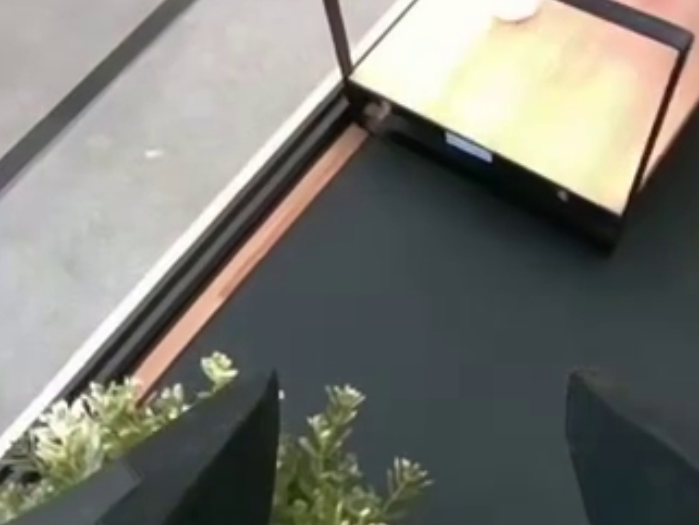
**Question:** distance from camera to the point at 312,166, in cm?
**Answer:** approx. 49.7 cm

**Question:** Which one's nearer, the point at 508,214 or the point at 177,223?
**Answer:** the point at 508,214

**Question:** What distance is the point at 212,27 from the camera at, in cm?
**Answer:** approx. 179.6 cm

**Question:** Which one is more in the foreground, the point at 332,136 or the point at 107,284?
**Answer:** the point at 332,136

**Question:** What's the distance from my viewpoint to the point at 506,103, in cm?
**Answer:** approx. 44.4 cm

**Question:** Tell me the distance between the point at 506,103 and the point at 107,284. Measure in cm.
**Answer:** approx. 120.7 cm

